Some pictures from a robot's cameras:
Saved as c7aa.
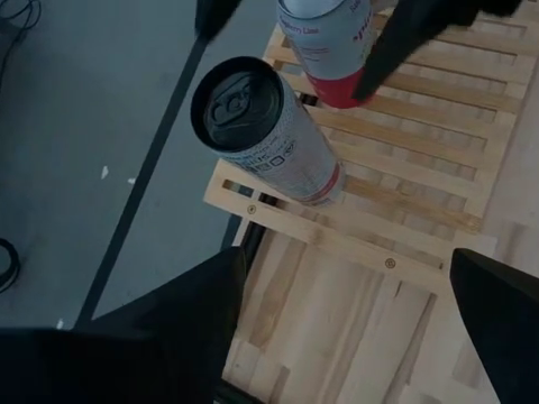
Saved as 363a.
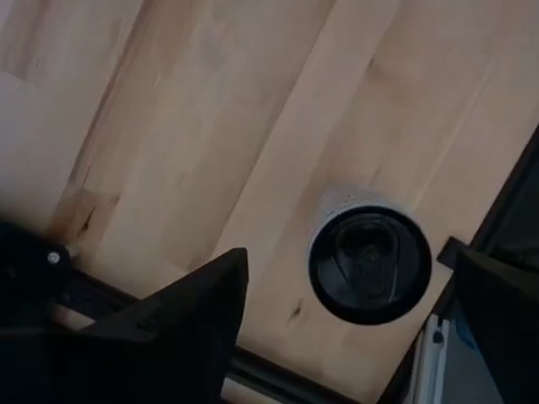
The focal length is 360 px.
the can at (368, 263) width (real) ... 6 cm
